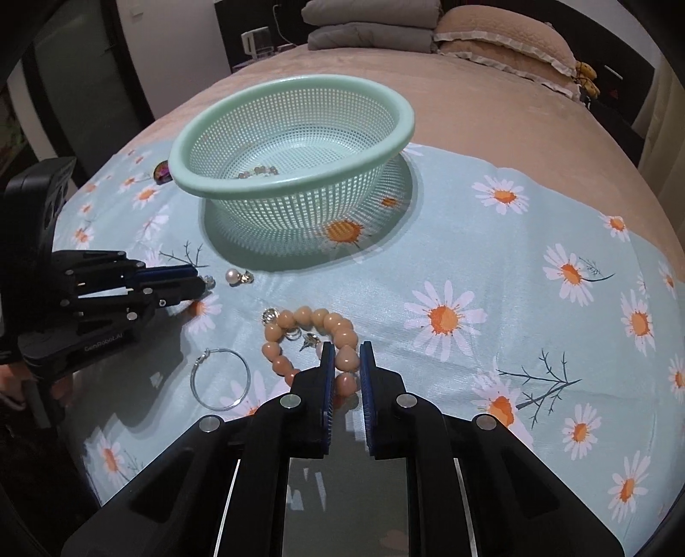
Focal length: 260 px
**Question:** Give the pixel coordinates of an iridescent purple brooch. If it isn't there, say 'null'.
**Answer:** (x=163, y=172)

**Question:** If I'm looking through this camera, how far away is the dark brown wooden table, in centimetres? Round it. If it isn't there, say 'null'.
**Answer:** null

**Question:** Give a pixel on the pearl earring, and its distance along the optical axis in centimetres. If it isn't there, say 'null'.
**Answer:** (x=233, y=275), 18 centimeters

